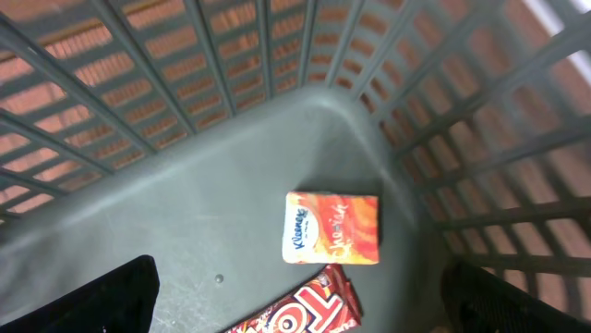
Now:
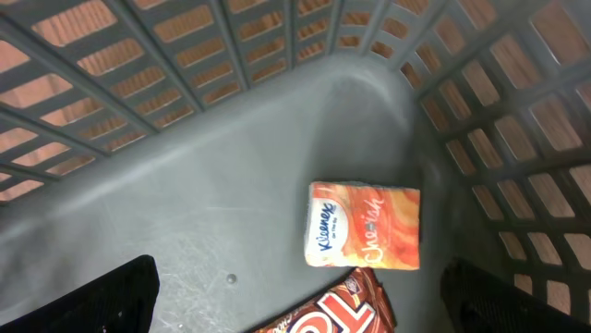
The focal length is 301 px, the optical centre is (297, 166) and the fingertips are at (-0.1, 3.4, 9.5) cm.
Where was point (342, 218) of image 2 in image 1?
[312, 221]
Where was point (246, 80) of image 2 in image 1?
[232, 109]
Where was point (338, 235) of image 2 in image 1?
[309, 235]
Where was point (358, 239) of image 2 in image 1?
[327, 238]
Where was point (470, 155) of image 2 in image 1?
[417, 168]
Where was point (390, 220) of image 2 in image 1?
[352, 222]
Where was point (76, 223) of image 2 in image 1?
[79, 233]
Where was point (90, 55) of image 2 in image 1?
[110, 91]
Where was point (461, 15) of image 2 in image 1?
[398, 58]
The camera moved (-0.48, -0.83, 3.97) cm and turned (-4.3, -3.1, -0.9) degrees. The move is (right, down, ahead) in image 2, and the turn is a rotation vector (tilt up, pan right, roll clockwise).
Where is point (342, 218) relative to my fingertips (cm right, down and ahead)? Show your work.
Match in image 1: (312, 221)
Lens distortion: small
Without the rotation = (312, 221) rotated by (4.3, 3.1, 0.9) degrees = (327, 198)
Disparity in y = 198 - 218 = -20 px
Pixels from centre = 198 - 166 = 32 px
Depth = (focal length * move down - pixels from centre * move ahead) / disparity = (301 * (-0.83) - 32 * 3.97) / (-20) = (-249.83 - 127.04) / (-20) = -376.87 / (-20) = 18.8 cm
Right of the camera = (x - centre x) * depth / focal length = (342 - 297) * 18.8 / 301 = 2.8 cm
Down from the camera = (y - centre y) * depth / focal length = (218 - 166) * 18.8 / 301 = 3.2 cm
Offset = (right, down, depth) - fingertips = (2.8, 3.2, 18.8) - (-0.1, 3.4, 9.5) = (2.9, -0.2, 9.3) cm
Between the fingers? no
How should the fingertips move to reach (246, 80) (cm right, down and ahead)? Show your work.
Match in image 1: (232, 109)
Lens distortion: small
Without the rotation = (232, 109) rotated by (4.3, 3.1, 0.9) degrees = (249, 85)
Disparity in y = 85 - 80 = 5 px, too small to triangulate
Depth by eye: about 20.4 cm
Right of the camera = (x - centre x) * depth / focal length = (246 - 297) * 20.4 / 301 = -3.5 cm
Down from the camera = (y - centre y) * depth / focal length = (80 - 166) * 20.4 / 301 = -5.8 cm
Offset = (right, down, depth) - fingertips = (-3.5, -5.8, 20.4) - (-0.1, 3.4, 9.5) = (-3.4, -9.2, 10.9) cm
Between the fingers? no
